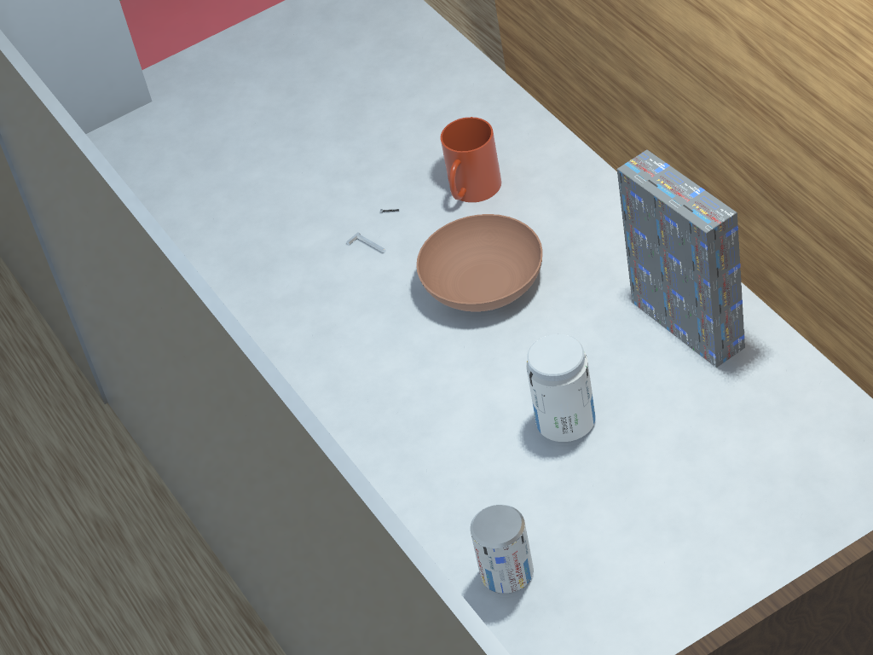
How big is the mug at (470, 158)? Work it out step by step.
Real size ≈ 13.9 cm
Edges: (463, 117), (479, 201)
Apparent size = sqrt((479 - 463)^2 + (201 - 117)^2) = 86 px
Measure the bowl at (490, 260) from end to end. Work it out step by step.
Real size ≈ 19.7 cm
Edges: (418, 273), (542, 252)
Apparent size = sqrt((542 - 418)^2 + (273 - 252)^2) = 126 px
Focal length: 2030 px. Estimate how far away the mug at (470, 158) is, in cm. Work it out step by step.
Depth = focal length * real size / apparent size = 2030 * 13.9 / 86 = 328.1 cm
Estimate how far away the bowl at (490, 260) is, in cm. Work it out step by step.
Depth = focal length * real size / apparent size = 2030 * 19.7 / 126 = 317.4 cm
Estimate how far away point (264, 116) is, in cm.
356.2
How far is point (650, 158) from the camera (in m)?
2.925
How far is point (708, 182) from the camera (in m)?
3.628
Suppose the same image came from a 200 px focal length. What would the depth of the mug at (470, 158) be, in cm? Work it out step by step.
Depth = focal length * real size / apparent size = 200 * 13.9 / 86 = 32.3 cm
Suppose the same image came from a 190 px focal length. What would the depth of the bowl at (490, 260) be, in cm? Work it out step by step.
Depth = focal length * real size / apparent size = 190 * 19.7 / 126 = 29.7 cm
